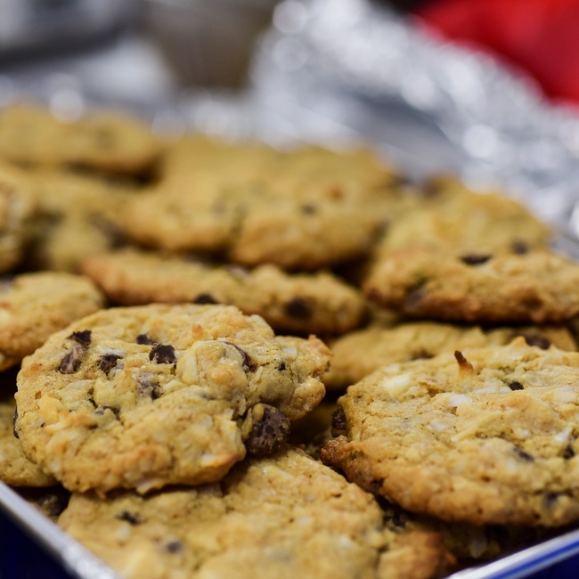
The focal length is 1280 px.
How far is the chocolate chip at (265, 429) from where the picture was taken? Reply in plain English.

Roughly 292 millimetres.

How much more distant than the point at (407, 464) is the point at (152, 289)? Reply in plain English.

About 68 millimetres.

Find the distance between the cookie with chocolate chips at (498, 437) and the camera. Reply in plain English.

Maybe 289 millimetres.

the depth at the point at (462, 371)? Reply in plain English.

317 millimetres, roughly.

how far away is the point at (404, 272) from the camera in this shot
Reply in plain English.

Somewhere near 354 millimetres.

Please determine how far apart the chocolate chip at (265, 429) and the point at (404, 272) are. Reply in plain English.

Approximately 83 millimetres.

